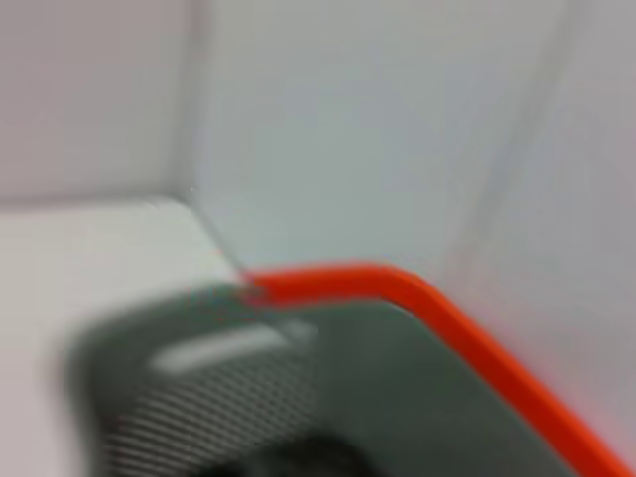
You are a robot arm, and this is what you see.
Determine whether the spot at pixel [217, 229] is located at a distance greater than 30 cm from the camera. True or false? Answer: True.
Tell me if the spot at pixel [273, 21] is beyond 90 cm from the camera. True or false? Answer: False.
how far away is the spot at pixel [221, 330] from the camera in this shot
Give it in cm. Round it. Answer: Around 37 cm.
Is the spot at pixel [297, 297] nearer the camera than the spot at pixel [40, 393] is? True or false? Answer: True.
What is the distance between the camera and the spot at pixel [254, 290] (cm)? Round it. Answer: Around 37 cm.
